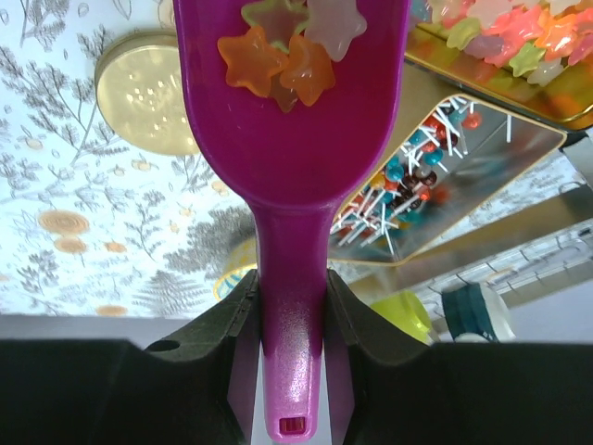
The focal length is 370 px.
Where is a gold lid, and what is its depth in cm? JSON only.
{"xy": [139, 69], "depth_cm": 19.6}
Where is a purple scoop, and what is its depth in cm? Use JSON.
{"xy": [295, 164], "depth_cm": 9.9}
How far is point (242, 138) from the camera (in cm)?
9.8
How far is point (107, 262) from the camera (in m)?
0.38
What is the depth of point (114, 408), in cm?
3.2
